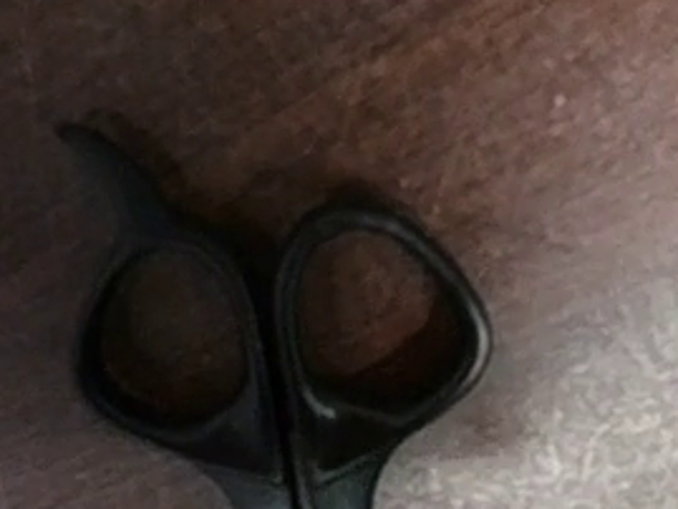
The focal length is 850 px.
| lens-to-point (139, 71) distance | 0.103 meters |
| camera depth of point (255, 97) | 0.103 meters |
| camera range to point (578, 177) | 0.104 meters |
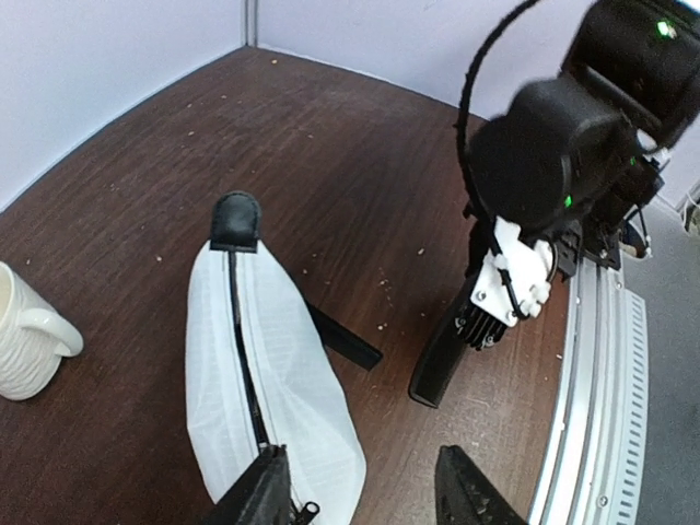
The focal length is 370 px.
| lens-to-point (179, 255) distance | 0.342 meters |
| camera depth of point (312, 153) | 0.461 meters |
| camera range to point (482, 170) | 0.182 meters |
